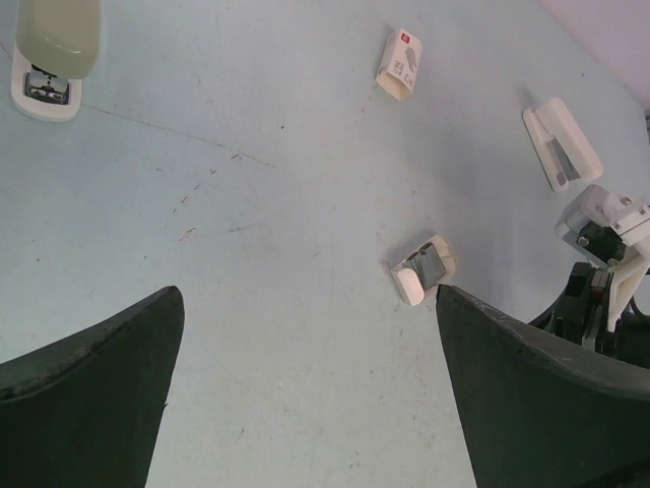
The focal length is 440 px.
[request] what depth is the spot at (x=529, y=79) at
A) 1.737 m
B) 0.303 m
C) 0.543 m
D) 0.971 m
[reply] C
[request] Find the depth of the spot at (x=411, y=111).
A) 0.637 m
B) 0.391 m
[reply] B
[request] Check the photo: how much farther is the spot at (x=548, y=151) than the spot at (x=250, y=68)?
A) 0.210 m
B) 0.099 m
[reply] A
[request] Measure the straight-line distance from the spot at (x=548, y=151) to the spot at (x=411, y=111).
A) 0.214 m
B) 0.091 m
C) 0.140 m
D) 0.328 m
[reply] A
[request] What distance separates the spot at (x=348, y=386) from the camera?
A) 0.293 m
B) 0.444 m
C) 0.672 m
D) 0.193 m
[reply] A
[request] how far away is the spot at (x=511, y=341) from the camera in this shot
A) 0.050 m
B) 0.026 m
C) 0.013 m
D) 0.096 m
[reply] D
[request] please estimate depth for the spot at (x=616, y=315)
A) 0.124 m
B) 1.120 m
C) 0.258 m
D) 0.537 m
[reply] C
